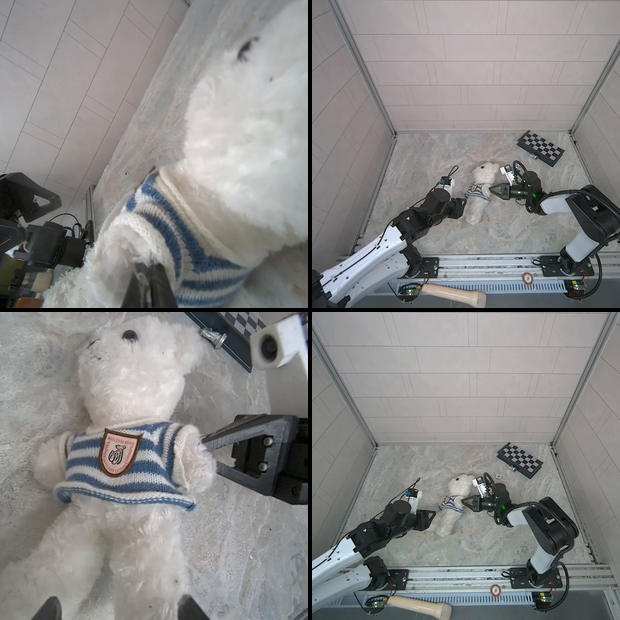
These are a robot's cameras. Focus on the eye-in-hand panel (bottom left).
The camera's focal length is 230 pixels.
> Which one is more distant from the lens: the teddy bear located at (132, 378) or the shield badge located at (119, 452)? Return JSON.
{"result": "teddy bear"}
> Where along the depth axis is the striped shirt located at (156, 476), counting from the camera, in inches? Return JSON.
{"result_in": 7.2}
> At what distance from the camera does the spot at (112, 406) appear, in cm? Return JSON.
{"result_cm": 21.2}
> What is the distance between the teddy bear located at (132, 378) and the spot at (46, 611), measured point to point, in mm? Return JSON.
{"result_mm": 196}
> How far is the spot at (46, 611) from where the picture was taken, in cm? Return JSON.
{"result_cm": 7.5}
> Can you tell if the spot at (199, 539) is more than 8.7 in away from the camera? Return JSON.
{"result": true}
